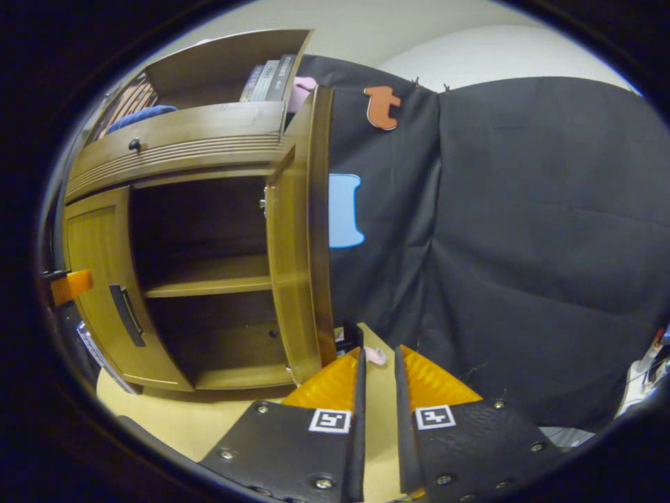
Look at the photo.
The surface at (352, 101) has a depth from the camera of 776 mm.
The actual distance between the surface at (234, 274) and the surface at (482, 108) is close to 1106 mm.
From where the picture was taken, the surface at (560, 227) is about 404 mm away.
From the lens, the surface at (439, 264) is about 941 mm away.
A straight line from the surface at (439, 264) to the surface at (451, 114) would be 835 mm long.
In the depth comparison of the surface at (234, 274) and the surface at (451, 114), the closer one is the surface at (234, 274).
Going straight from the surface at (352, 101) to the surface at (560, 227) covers 969 mm.
